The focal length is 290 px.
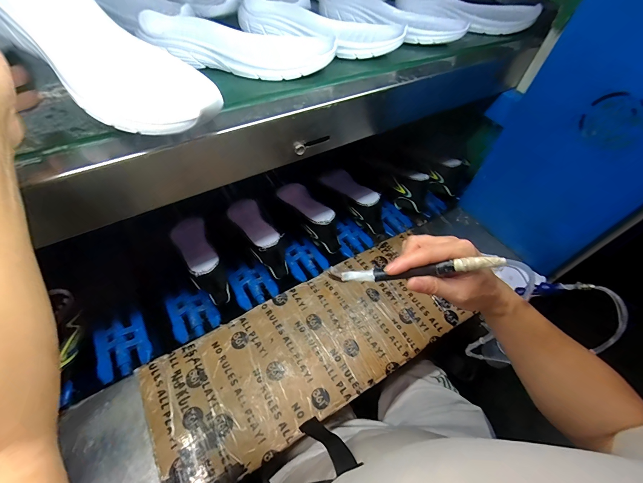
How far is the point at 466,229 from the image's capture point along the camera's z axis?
0.79 meters

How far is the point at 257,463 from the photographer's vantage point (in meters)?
0.46

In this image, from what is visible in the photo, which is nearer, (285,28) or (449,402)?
(285,28)

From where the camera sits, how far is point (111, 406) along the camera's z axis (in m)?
0.49

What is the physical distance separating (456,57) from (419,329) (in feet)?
1.76

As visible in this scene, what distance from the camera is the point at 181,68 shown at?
0.998 ft

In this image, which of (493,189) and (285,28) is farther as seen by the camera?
(493,189)

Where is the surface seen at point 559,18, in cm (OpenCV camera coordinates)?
(40.9, -38.3, 50.3)

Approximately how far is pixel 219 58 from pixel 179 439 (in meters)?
0.59

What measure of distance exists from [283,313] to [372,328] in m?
0.19

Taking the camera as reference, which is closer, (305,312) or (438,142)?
(305,312)

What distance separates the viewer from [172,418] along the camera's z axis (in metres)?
0.49

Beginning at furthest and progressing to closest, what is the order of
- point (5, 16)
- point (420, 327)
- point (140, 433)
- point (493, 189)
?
point (493, 189) > point (420, 327) > point (140, 433) > point (5, 16)

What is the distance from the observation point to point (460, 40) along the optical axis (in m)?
0.55

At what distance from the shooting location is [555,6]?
0.58 m

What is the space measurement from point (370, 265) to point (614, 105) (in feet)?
1.66

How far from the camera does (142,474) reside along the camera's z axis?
0.45 meters

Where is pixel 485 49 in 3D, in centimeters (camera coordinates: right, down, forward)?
(33.2, -38.9, 59.4)

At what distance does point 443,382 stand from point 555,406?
1.139ft

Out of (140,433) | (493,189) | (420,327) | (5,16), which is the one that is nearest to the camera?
(5,16)

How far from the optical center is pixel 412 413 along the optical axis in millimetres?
662

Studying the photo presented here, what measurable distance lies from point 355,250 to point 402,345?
10.39 inches

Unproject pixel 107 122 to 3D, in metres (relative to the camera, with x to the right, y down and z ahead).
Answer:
(-0.205, -0.114, 0.281)
